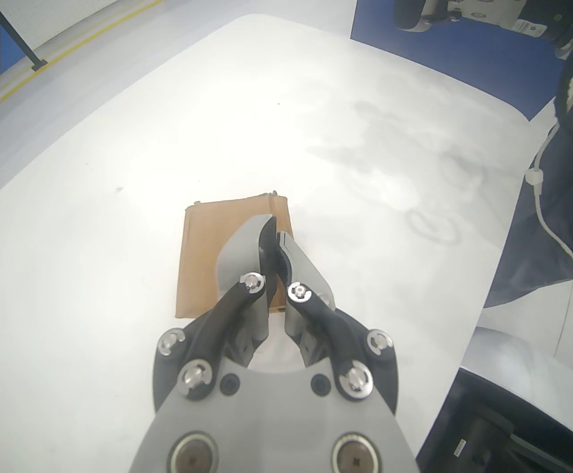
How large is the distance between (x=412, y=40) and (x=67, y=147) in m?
0.615

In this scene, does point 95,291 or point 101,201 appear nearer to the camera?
point 95,291

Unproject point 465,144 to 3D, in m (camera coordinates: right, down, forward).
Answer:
(0.256, -0.125, 0.277)

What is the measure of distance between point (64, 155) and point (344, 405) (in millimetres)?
477

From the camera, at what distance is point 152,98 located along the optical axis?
0.352 m

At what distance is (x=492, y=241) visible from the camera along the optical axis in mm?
223

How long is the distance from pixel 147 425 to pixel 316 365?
0.689ft

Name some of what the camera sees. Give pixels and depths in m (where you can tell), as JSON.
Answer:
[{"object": "white desk", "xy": [313, 133], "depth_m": 0.299}, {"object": "carton", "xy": [209, 251]}]

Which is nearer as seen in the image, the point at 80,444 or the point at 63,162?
the point at 80,444

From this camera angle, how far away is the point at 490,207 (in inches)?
9.40

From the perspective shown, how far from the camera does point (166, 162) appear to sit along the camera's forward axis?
29.7 cm

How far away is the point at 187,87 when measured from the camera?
357 millimetres

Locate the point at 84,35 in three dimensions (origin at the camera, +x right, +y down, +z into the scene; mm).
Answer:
(-1907, -1970, 1834)

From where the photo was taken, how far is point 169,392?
62mm

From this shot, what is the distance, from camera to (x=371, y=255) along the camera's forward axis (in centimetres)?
22.5

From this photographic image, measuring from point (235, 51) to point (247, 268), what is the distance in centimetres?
46.5

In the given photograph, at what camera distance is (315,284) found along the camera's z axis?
9.8 centimetres

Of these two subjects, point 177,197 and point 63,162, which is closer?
point 177,197
